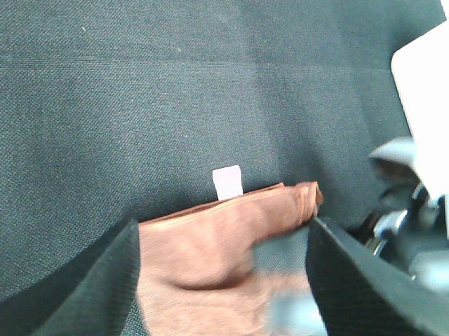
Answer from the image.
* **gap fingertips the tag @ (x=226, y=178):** 18.8 cm
